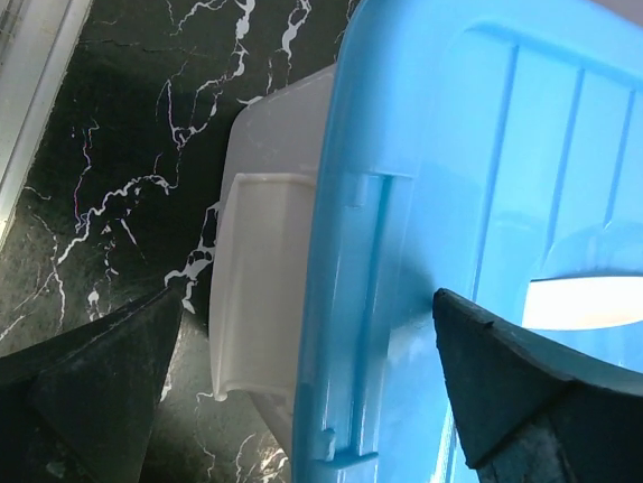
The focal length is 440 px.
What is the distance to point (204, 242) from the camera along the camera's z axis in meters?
0.29

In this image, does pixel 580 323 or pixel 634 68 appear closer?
pixel 634 68

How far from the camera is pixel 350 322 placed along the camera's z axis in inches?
5.26

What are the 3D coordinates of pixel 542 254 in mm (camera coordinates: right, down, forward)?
(91, 6, 181)

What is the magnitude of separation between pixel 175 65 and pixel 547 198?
0.22 m

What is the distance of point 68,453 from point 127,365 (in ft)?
0.09

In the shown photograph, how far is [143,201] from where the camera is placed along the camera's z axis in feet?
0.88

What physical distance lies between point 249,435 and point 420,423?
217 millimetres

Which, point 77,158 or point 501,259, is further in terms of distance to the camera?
point 77,158

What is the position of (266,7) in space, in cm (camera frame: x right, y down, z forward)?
(-3.7, -15.7, 29.0)

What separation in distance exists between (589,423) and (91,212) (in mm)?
260

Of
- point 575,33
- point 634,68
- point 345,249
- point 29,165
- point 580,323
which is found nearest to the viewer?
point 345,249

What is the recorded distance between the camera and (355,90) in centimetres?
12.5

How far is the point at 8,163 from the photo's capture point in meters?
0.24

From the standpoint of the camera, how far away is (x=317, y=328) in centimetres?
13.2

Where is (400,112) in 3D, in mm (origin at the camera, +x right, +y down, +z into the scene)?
(23, -37, 126)

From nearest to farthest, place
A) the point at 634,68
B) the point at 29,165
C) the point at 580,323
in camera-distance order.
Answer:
the point at 634,68 < the point at 580,323 < the point at 29,165

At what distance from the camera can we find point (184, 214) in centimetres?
28.2

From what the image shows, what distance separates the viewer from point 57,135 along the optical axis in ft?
0.78

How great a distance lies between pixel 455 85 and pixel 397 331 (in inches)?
3.20

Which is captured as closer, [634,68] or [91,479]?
[91,479]

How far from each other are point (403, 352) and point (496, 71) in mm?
100

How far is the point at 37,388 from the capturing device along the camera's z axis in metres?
0.07
